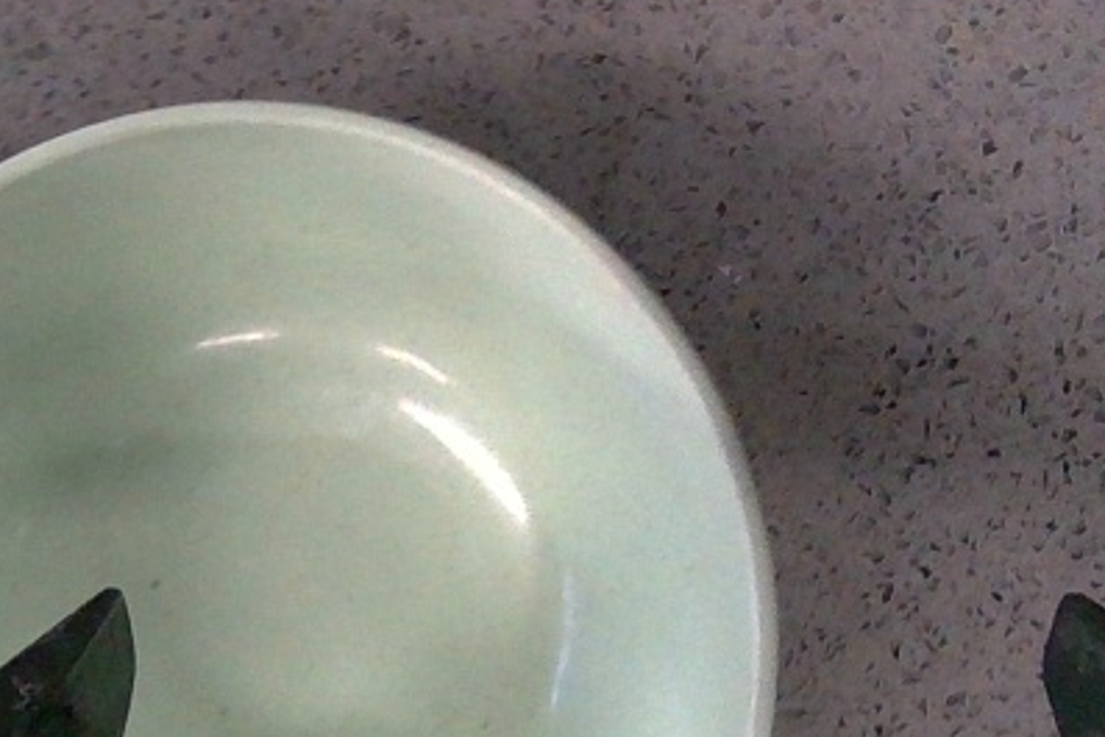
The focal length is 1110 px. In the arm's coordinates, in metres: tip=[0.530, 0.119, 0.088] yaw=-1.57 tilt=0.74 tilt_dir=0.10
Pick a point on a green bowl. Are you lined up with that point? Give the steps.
Green bowl: at (274, 371)
Going straight down, the gripper lands at: (562, 615)
Error right in the picture ≈ -0.046 m
Error up in the picture ≈ 0.037 m
Picture right, in the arm's axes = (cos(yaw), sin(yaw)) = (cos(-1.57), sin(-1.57)) = (0.001, -1.000)
Picture up, in the arm's axes = (-sin(yaw), cos(yaw)) = (1.000, 0.001)
Move = error right × picture right + error up × picture up = -0.046 × (0.001, -1.000) + 0.037 × (1.000, 0.001) = (0.037, 0.046) m
New position = tip + move = (0.530, 0.119) + (0.037, 0.046) = (0.567, 0.165) m
Distance to move = √(0.037² + 0.046²) = 0.059 m
Lined up (within 0.02 m)? 0.059 ≥ 0.02, so no
